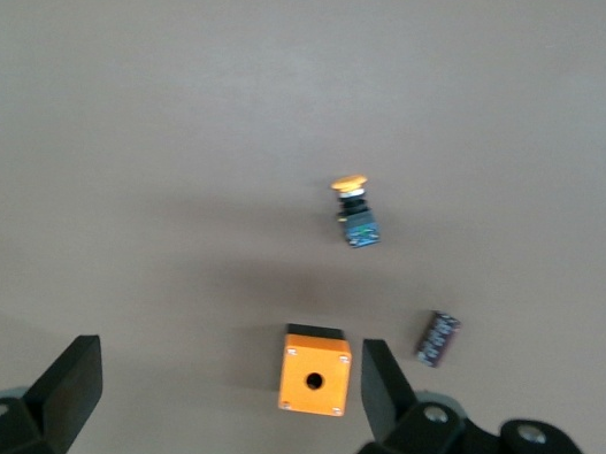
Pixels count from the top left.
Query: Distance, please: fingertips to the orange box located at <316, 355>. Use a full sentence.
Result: The gap from the gripper tips to the orange box located at <316, 355> is around 363 millimeters.
